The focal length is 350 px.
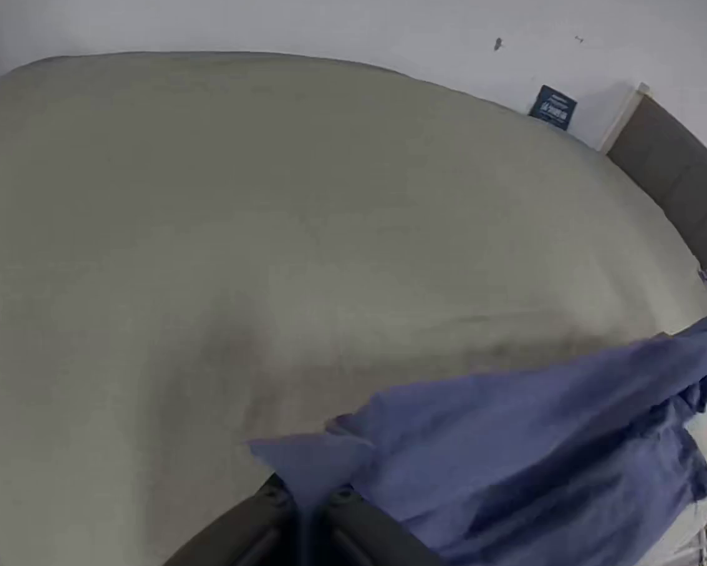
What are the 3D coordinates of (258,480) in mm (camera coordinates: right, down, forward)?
(-63, 136, 211)

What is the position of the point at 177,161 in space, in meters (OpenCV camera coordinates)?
(-0.218, -0.161, 0.399)

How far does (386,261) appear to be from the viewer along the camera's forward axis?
1.220ft

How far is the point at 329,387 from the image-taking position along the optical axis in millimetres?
269

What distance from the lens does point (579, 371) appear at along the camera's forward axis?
9.88 inches

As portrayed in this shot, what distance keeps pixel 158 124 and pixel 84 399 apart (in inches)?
16.75

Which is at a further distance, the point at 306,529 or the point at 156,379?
the point at 156,379

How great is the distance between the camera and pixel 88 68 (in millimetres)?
596

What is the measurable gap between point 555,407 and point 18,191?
0.63 meters

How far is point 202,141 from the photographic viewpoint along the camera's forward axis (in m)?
0.44

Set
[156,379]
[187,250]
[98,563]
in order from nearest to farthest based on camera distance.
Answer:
[98,563] < [156,379] < [187,250]

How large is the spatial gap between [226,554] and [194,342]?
0.747 ft

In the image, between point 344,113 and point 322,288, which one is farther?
point 344,113

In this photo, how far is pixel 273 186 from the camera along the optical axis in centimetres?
40.6

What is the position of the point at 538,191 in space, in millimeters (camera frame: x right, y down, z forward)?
(357, -182, 616)

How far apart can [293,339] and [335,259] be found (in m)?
0.10

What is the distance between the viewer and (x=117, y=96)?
502 mm

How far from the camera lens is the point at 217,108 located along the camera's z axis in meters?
0.52

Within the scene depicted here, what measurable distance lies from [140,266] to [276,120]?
34.4 cm

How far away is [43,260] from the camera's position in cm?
26.3

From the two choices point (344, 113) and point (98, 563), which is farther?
point (344, 113)

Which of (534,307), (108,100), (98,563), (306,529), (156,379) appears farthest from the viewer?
(108,100)

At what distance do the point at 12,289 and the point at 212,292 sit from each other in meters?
0.21
